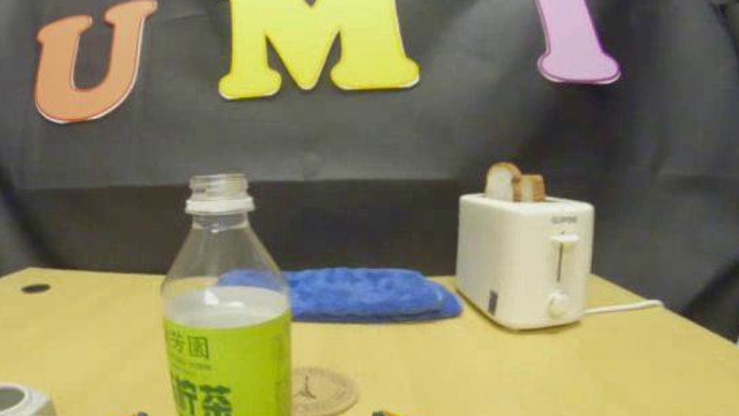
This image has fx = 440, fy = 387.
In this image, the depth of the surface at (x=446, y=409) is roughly 31.8 centimetres.
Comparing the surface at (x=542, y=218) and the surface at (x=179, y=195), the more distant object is the surface at (x=179, y=195).
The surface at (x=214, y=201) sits 17.7 centimetres from the camera.
